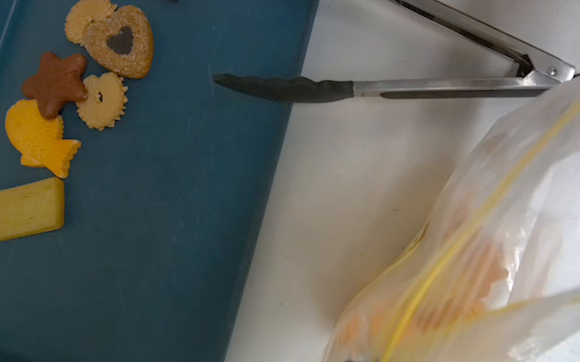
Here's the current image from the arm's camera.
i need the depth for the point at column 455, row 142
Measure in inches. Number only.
9.4
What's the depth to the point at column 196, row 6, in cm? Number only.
30.9
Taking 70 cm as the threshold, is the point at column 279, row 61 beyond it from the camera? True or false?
False.
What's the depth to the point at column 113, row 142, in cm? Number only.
31.9
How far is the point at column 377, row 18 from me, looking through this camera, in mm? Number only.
265
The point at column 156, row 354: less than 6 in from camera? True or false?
False.
